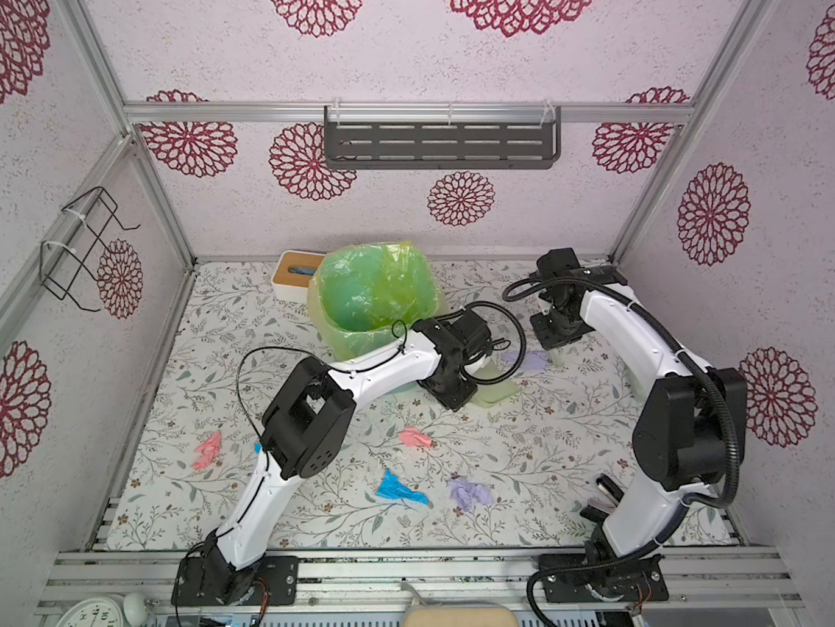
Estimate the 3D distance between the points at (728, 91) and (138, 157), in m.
1.221
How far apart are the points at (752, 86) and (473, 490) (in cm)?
90.2
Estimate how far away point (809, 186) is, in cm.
72.3
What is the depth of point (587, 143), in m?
1.024
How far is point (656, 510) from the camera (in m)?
0.561
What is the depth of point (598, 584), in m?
0.697
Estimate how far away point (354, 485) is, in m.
0.861
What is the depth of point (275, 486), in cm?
57.6
